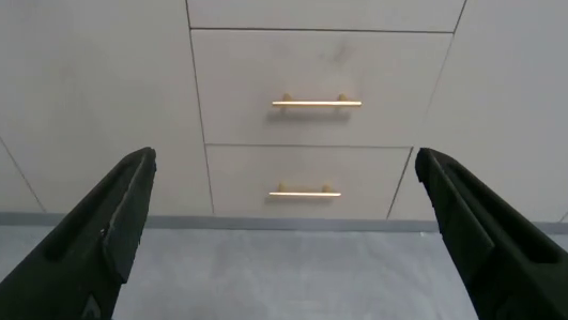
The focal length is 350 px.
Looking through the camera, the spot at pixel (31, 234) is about 828 mm away.
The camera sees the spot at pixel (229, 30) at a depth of 551 mm.
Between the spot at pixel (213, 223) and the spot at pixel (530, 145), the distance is 717 mm.
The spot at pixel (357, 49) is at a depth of 586 mm.
